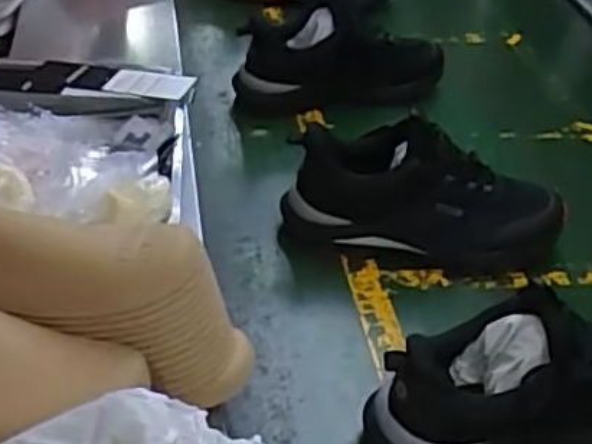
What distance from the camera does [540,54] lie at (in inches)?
53.60

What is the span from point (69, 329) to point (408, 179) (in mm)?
388

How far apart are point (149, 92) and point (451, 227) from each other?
1.268 ft

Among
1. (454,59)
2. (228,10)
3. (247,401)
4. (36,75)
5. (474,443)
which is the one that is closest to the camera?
(474,443)

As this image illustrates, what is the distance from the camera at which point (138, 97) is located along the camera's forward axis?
3.159 ft

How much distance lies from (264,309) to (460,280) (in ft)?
0.72

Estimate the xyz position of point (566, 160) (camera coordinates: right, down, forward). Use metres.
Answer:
(0.367, -0.083, 1.091)

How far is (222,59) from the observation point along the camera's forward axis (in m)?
1.33

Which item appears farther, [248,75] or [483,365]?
[248,75]

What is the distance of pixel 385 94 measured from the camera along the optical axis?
1.11m

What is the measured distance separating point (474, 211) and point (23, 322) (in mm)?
477

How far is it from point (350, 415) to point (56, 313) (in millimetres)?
271

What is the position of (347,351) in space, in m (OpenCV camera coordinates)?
(0.051, 0.124, 0.794)

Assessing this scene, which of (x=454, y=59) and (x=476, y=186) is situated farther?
(x=454, y=59)

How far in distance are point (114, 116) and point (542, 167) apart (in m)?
0.55

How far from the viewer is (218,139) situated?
108.5 cm

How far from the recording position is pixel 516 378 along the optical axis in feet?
2.16

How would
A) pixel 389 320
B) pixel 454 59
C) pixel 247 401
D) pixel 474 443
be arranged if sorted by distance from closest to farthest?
pixel 474 443 → pixel 247 401 → pixel 389 320 → pixel 454 59

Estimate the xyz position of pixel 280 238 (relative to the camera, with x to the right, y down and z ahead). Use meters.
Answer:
(-0.018, 0.019, 0.950)

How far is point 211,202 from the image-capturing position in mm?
940

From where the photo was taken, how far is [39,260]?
2.016 feet

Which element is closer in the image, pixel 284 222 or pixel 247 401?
pixel 247 401

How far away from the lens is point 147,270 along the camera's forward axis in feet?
1.97
